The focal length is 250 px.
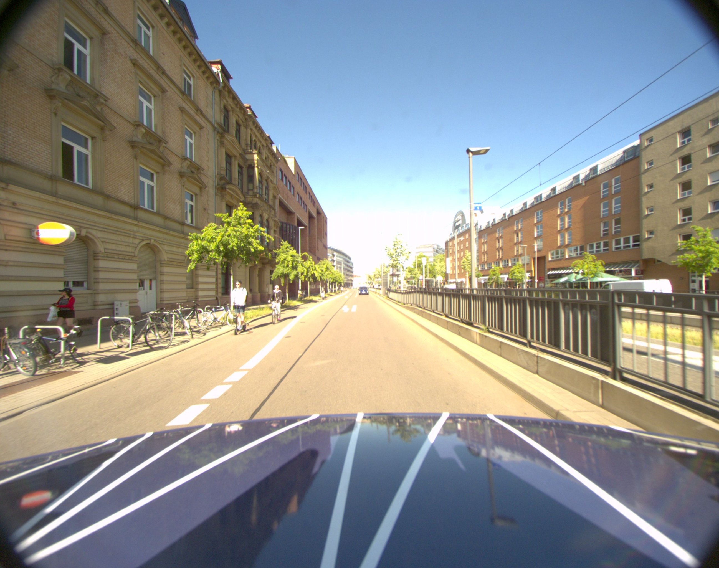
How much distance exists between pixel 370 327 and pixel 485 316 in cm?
530

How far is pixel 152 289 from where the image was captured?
12894 mm

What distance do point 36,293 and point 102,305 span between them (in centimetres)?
206

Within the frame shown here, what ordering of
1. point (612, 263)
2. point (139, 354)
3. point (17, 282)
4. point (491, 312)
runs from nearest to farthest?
point (491, 312)
point (139, 354)
point (17, 282)
point (612, 263)

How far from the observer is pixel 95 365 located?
5813 mm

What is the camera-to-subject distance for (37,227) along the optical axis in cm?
800

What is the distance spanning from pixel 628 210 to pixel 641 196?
246cm

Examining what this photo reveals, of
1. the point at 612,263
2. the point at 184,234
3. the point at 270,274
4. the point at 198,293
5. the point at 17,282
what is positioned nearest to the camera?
the point at 17,282

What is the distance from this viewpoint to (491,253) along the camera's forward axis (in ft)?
222

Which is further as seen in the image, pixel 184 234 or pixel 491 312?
pixel 184 234

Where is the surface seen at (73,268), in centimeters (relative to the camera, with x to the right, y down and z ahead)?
(-1062, -66, 933)

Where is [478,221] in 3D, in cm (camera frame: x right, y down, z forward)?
(3501, -1953, 7506)

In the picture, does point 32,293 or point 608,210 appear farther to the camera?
point 608,210

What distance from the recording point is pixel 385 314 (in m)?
14.5

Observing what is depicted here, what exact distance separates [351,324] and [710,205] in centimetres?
3795

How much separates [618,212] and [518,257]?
25304 mm

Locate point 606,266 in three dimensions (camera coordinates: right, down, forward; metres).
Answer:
(34.59, -2.87, 35.55)

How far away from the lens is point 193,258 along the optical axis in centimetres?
1546

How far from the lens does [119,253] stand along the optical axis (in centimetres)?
1073

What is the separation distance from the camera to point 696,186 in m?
25.3

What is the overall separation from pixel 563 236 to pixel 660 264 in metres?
17.2

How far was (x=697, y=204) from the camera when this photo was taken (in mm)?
25275

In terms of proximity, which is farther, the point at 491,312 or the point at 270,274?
the point at 270,274
